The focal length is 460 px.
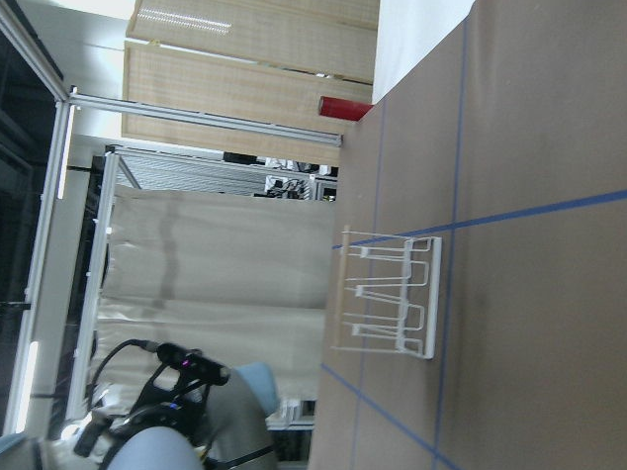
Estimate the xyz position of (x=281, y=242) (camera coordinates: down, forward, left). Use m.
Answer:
(0.037, 2.127, 0.150)

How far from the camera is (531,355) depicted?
0.61 metres

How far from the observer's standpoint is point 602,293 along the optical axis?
514 millimetres

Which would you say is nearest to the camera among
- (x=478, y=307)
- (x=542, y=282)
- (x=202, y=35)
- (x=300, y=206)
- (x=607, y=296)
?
(x=607, y=296)

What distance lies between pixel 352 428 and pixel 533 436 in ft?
2.28

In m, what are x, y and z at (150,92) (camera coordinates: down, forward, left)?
(-0.549, 1.756, 0.627)

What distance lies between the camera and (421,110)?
1018 millimetres

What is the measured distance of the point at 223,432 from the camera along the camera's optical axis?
0.57 m

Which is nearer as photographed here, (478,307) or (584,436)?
(584,436)

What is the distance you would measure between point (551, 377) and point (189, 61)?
167.5 cm

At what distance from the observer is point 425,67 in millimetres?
1020

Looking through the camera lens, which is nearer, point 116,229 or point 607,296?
point 607,296

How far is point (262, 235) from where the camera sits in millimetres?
2111

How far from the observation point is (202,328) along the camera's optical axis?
199.3 centimetres

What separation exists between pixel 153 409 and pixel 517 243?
1.745 feet

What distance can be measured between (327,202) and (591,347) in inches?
67.48

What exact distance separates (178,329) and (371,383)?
111.3 cm

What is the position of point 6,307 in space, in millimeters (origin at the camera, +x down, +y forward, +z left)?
(211, 1326, 896)

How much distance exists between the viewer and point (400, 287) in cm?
103.5

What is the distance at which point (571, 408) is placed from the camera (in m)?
0.54

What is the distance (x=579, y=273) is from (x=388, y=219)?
0.62m

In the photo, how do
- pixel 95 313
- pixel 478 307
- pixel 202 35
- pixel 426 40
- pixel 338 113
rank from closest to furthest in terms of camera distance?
pixel 478 307, pixel 426 40, pixel 338 113, pixel 202 35, pixel 95 313

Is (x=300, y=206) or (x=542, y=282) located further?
(x=300, y=206)
